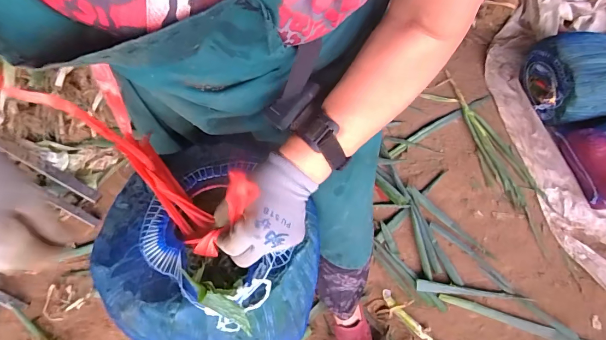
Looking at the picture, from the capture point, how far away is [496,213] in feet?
3.683

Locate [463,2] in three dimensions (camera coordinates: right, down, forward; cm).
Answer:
(13.9, -14.5, 29.6)

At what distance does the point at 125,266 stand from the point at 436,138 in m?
1.128

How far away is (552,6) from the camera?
144.6 centimetres

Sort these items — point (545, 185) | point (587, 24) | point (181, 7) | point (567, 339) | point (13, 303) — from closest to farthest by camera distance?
point (181, 7) → point (567, 339) → point (13, 303) → point (545, 185) → point (587, 24)

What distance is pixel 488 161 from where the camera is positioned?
1.201m

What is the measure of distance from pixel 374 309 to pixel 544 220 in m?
0.617

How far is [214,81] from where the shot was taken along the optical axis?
1.252 ft

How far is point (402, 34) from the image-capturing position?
1.129 feet

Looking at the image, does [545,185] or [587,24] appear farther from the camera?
[587,24]

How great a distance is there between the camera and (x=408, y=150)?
1.269 meters

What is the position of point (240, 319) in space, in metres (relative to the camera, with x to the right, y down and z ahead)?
(-0.065, 0.160, 0.396)

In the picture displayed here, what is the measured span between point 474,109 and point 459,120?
79 millimetres

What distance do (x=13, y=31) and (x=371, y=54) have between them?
285 mm

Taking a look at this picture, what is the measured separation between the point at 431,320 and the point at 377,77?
83.2 cm

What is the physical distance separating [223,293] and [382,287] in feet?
2.440

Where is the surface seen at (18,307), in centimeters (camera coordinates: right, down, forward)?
(-75.9, 36.8, 102.3)

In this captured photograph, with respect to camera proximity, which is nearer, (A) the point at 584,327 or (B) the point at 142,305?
(B) the point at 142,305

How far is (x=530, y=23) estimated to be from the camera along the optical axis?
1.468 m

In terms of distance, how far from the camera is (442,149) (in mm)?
1253

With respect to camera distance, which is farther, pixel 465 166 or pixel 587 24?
pixel 587 24

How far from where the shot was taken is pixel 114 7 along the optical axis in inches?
8.70

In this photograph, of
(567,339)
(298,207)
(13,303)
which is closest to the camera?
(298,207)
